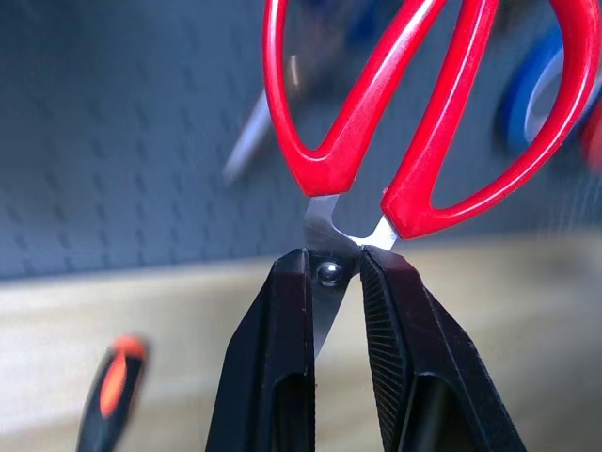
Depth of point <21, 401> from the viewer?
about 8.1 in
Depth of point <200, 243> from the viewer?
about 12.3 in
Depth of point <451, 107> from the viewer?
about 3.3 in
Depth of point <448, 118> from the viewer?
about 3.4 in
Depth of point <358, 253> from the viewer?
about 4.0 in
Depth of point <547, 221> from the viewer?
about 19.5 in
